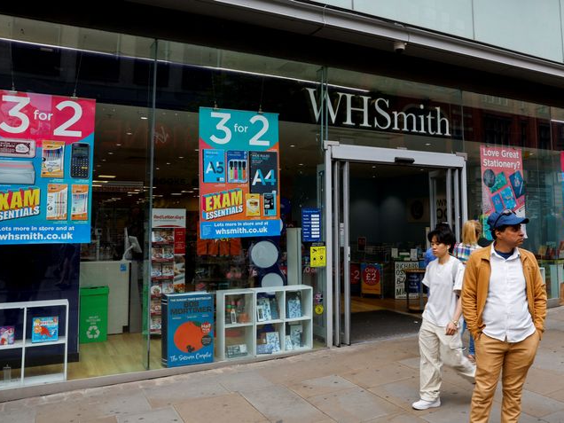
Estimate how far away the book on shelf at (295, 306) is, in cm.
651.6
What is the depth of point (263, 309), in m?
6.297
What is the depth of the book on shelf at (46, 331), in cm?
518.8
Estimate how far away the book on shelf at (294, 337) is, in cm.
644.9
